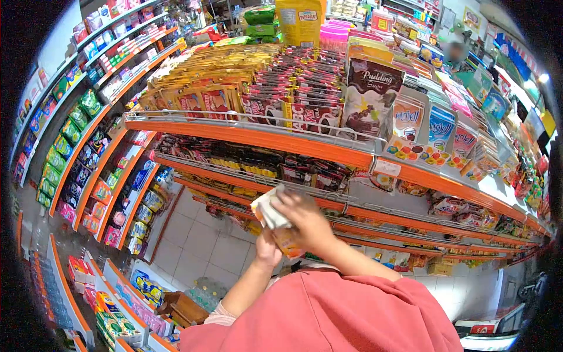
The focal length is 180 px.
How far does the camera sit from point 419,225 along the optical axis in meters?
0.563

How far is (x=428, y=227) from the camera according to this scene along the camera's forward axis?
554 millimetres

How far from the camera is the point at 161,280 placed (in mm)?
1170

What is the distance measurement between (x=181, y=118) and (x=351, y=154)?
43.9 cm

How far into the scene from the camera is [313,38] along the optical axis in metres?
0.475

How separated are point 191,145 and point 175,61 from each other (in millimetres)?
379

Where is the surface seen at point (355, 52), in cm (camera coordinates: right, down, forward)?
(13.9, -26.0, 27.5)

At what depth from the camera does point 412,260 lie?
42.14 inches

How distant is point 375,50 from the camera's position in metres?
0.266

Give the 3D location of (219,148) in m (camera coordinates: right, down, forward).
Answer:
(-0.223, -0.108, 0.565)

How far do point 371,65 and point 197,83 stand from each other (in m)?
0.379

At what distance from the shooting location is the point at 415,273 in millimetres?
1081

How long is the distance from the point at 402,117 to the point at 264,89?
0.946 feet

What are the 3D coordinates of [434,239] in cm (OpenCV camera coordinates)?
(74.5, 29.0, 64.1)

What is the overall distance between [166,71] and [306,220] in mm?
696

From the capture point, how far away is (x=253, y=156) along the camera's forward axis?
546 millimetres

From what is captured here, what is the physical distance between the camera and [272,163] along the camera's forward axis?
0.545 metres

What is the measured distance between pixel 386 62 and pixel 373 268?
41.5 cm
